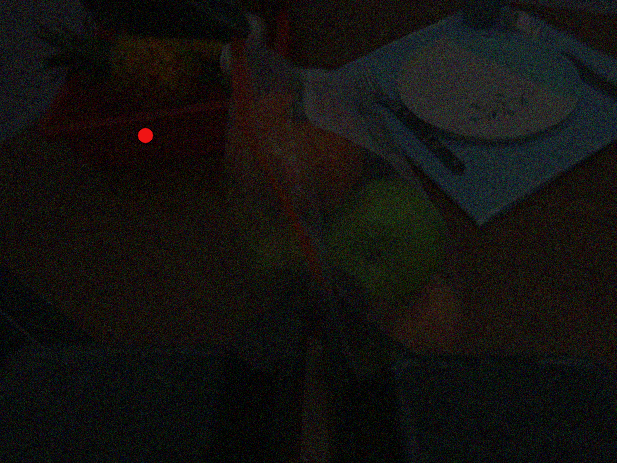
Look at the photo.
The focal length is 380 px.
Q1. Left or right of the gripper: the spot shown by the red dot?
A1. Left

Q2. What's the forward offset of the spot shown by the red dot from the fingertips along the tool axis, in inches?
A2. Around 11.3 inches

